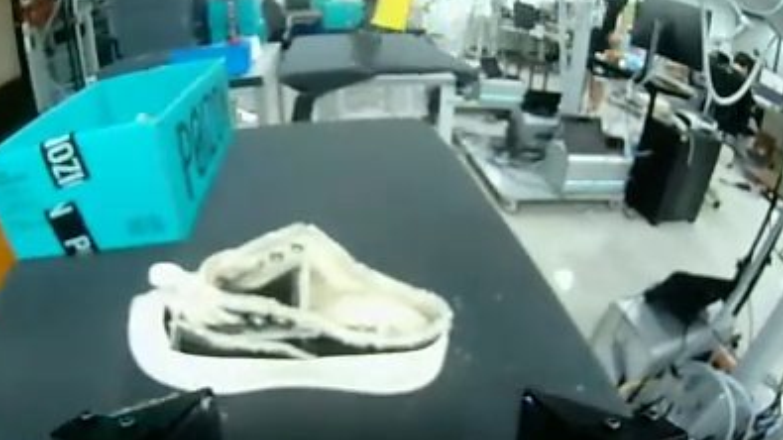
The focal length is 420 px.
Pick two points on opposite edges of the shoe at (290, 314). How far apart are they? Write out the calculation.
True span ≈ 12.4 cm
Opposite edges: (290, 226), (290, 387)
Span in pixels = 387 - 226 = 161 px
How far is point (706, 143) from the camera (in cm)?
156.9
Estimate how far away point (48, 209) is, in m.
0.414
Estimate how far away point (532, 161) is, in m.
2.234
